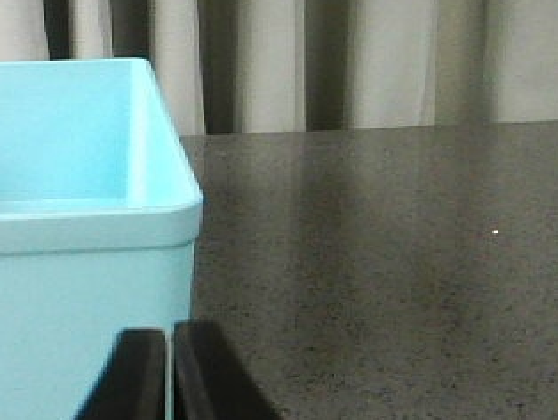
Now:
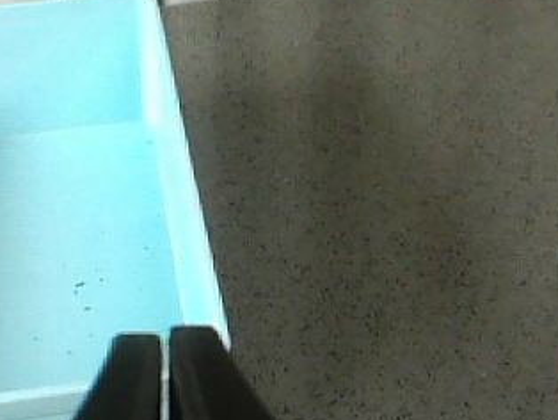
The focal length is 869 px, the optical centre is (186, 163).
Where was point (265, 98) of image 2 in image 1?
[248, 191]
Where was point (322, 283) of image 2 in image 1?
[301, 302]
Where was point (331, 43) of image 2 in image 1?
[313, 162]
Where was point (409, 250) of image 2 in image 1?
[391, 284]
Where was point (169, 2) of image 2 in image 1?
hidden
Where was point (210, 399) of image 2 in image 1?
on the gripper
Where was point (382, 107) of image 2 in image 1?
[363, 199]
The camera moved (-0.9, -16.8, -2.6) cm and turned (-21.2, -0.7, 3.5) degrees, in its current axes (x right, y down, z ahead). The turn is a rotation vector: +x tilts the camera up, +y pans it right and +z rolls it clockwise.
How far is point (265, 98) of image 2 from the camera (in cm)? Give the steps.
Match in image 1: (248, 191)
Lens distortion: small
With the camera's turn undone = (248, 191) rotated by (21.2, 0.7, -3.5) degrees = (254, -147)
Disparity in y = -147 - 98 = -245 px
Pixels from centre = -147 - 163 = -310 px
Depth = (focal length * move down - pixels from centre * move ahead) / disparity = (869 * (-16.8) - (-310) * (-2.6)) / (-245) = (-14599.2 - 806) / (-245) = -15405.2 / (-245) = 62.9 cm
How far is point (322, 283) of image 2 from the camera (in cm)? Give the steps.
Match in image 1: (301, 302)
Lens distortion: small
With the camera's turn undone = (301, 302) rotated by (21.2, 0.7, -3.5) degrees = (312, -31)
Disparity in y = -31 - 283 = -314 px
Pixels from centre = -31 - 163 = -194 px
Depth = (focal length * move down - pixels from centre * move ahead) / disparity = (869 * (-16.8) - (-194) * (-2.6)) / (-314) = (-14599.2 - 504.4) / (-314) = -15103.6 / (-314) = 48.1 cm
